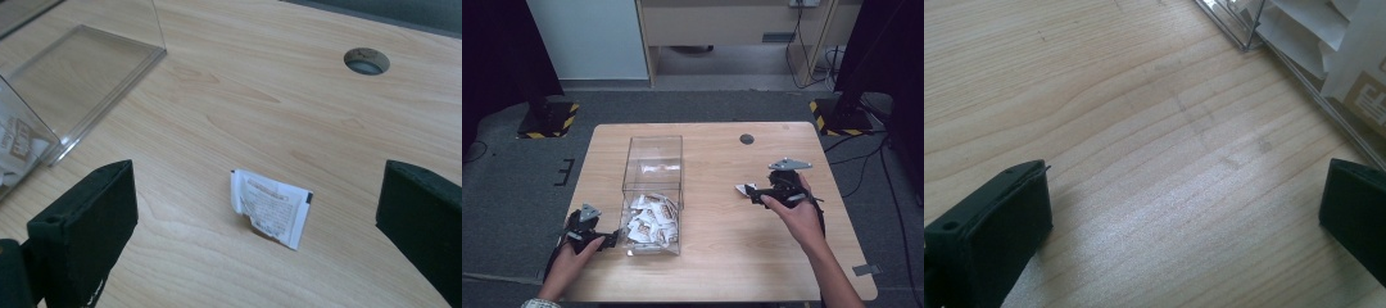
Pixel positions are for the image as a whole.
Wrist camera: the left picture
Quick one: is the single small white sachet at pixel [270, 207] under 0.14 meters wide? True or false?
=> true
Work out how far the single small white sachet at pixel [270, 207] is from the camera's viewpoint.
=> The depth is 0.214 meters.
